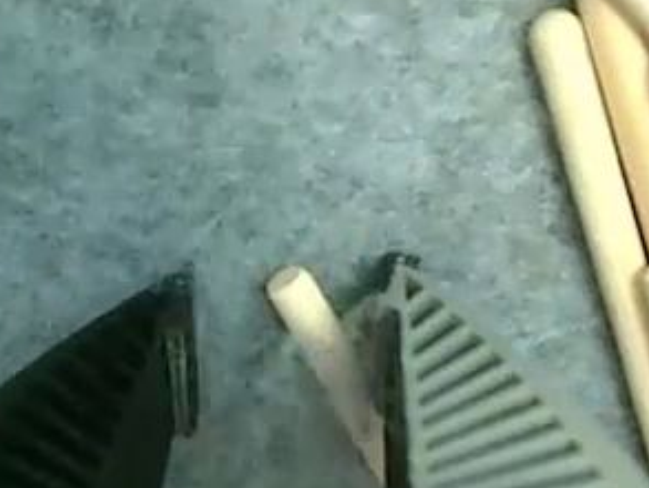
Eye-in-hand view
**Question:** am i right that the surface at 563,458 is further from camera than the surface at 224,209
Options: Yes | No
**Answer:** No

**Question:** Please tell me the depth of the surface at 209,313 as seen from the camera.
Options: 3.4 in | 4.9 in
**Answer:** 4.9 in

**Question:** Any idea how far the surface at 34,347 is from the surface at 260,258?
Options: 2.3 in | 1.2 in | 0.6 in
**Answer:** 1.2 in

